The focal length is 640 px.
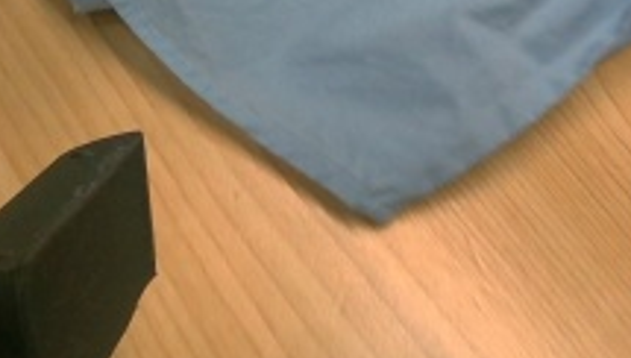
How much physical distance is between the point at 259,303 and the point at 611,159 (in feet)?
0.371

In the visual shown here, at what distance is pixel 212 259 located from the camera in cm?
17.9

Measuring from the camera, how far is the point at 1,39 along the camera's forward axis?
0.728 feet

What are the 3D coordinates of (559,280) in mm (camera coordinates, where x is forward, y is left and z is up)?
(173, -66, -27)

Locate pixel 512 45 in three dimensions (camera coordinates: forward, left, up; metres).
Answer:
(0.191, -0.060, 0.041)

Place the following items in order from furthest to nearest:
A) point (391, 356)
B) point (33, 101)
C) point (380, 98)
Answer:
point (33, 101), point (380, 98), point (391, 356)

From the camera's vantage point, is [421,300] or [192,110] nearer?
[421,300]

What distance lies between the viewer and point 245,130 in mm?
191

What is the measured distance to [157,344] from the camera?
0.169 metres

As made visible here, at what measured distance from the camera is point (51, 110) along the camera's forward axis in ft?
0.676

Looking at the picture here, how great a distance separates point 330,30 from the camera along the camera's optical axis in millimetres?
200

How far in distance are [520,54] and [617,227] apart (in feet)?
0.190

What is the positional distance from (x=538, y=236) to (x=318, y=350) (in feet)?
0.227

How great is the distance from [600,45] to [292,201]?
0.353 feet

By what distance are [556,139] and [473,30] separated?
0.042 metres

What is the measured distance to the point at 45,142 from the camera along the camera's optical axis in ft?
0.657

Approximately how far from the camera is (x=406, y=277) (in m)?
0.175

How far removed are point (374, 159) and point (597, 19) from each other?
0.282 feet

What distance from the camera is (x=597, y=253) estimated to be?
176mm

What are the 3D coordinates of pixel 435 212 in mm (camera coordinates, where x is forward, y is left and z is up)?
(184, -35, -9)

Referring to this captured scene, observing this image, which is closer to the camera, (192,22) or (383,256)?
(383,256)

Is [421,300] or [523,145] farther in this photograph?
[523,145]

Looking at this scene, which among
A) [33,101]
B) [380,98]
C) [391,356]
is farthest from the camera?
[33,101]
